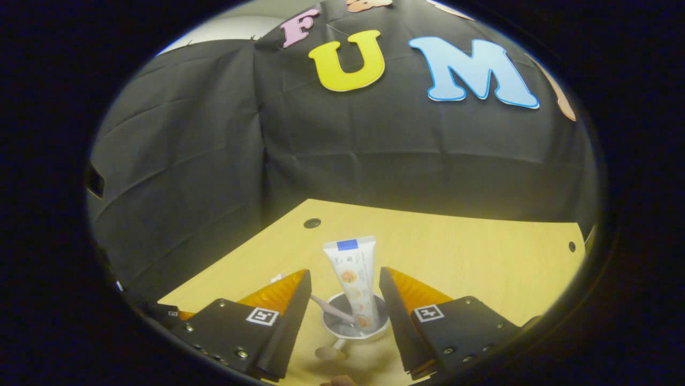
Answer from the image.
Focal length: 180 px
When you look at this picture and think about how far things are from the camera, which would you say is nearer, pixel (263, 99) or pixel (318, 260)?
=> Pixel (318, 260).
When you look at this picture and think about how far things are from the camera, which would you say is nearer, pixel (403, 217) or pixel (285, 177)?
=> Pixel (403, 217).
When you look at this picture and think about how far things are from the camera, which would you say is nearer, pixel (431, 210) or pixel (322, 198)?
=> Pixel (431, 210).
